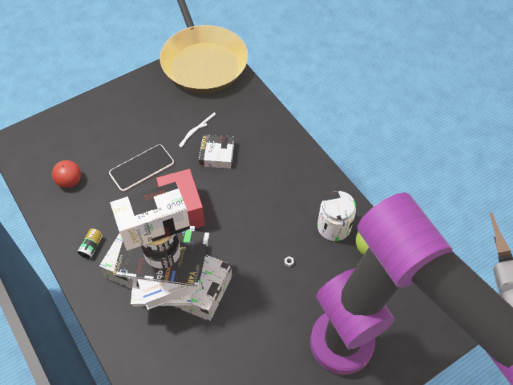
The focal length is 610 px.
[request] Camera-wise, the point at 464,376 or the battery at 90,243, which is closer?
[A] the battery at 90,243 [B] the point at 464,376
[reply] [A]
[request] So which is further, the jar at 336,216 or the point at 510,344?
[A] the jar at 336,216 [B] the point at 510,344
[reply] [A]
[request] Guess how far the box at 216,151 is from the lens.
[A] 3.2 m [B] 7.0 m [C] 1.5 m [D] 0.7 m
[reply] [C]
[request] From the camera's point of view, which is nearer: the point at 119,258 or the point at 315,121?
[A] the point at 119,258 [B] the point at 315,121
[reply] [A]
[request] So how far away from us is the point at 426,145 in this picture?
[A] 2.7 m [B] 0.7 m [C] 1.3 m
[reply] [A]
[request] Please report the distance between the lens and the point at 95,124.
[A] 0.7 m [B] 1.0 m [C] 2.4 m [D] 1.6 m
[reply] [D]
